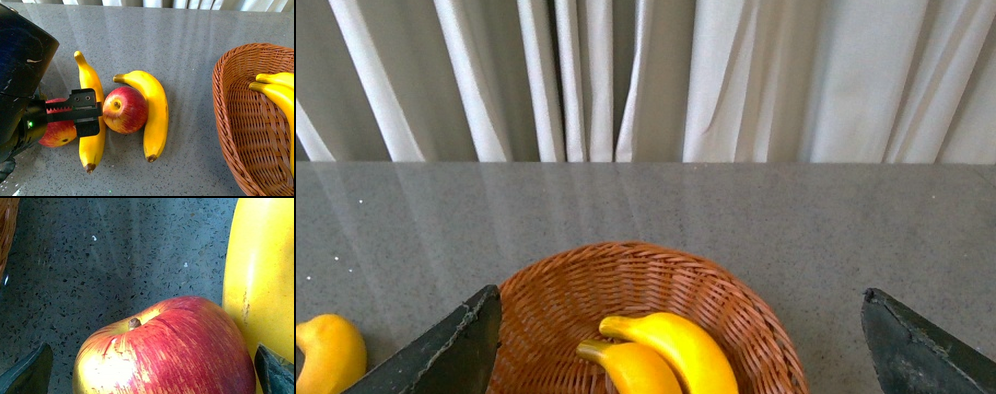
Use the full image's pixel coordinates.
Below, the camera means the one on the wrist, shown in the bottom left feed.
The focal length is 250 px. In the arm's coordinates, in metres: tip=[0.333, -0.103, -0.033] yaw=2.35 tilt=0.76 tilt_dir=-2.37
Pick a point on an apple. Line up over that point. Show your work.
Apple: pixel (166, 372)
Spot straight below the gripper: (150, 352)
Error right in the image ≈ 0.003 m
Error up in the image ≈ -0.007 m
Image right, in the arm's axes = (cos(yaw), sin(yaw)) = (cos(2.35), sin(2.35)) = (-0.703, 0.711)
Image up, in the arm's axes = (-sin(yaw), cos(yaw)) = (-0.711, -0.703)
Move = error right · image right + error up · image up = 0.003 · (-0.703, 0.711) + (-0.007) · (-0.711, -0.703) = (0.003, 0.007) m
Target = tip + move = (0.333, -0.103) + (0.003, 0.007) = (0.336, -0.096) m
Distance to move = √(0.003² + 0.007²) = 0.008 m
Lined up already (within 0.02 m)? 0.008 < 0.02, so yes
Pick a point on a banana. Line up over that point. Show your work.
Banana: pixel (276, 271)
Spot straight below the gripper: (150, 352)
Error right in the image ≈ 0.058 m
Error up in the image ≈ 0.036 m
Image right, in the arm's axes = (cos(yaw), sin(yaw)) = (cos(2.35), sin(2.35)) = (-0.703, 0.711)
Image up, in the arm's axes = (-sin(yaw), cos(yaw)) = (-0.711, -0.703)
Move = error right · image right + error up · image up = 0.058 · (-0.703, 0.711) + 0.036 · (-0.711, -0.703) = (-0.066, 0.016) m
Target = tip + move = (0.333, -0.103) + (-0.066, 0.016) = (0.267, -0.087) m
Distance to move = √((-0.066)² + 0.016²) = 0.068 m
Lined up already (within 0.02 m)? 0.068 ≥ 0.02, so no
